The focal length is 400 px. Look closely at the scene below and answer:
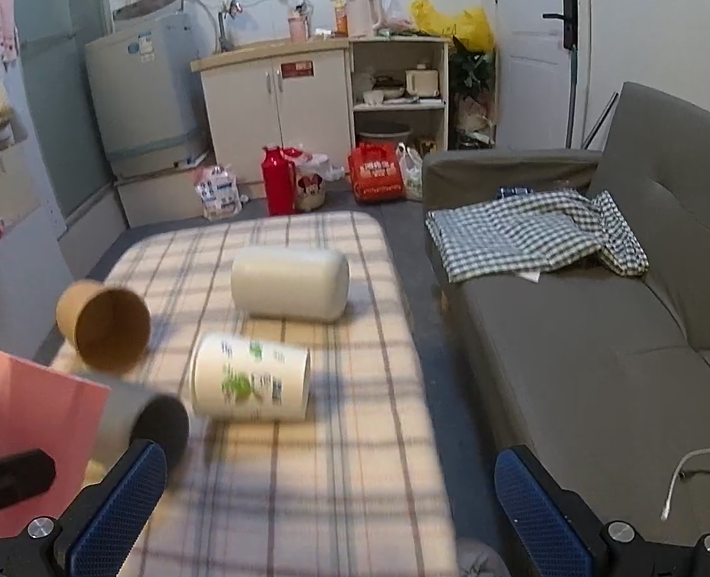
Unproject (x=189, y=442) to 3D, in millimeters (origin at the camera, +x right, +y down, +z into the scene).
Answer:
(-131, 120, 276)

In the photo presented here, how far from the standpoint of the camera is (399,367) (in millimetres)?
335

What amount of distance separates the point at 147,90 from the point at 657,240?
2.034 m

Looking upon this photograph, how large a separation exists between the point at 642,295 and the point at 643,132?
1.405ft

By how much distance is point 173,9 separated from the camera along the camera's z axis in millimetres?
1586

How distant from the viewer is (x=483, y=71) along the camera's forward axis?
1.785 m

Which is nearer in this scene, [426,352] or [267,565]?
[267,565]

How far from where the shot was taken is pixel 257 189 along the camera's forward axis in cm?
199.0

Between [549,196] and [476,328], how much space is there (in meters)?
0.475

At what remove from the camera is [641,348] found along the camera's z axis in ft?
1.965

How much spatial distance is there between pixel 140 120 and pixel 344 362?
1874 mm

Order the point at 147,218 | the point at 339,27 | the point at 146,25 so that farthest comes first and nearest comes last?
the point at 147,218 > the point at 339,27 > the point at 146,25

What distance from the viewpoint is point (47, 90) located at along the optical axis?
1.190m

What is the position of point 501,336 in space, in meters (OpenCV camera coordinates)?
(0.256, 0.079, 0.654)

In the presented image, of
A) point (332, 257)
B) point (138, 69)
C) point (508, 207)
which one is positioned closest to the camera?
point (332, 257)

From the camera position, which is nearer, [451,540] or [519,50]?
[451,540]

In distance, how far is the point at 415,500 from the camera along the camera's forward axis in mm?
234

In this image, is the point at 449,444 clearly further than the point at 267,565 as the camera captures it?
Yes

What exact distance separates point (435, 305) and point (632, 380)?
72.0 centimetres

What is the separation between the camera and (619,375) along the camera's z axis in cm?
55.6

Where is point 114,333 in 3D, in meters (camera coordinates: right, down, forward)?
(-0.256, 0.042, 0.364)

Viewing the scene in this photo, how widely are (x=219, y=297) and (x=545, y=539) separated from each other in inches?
16.39

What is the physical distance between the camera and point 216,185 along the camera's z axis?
1.803 metres
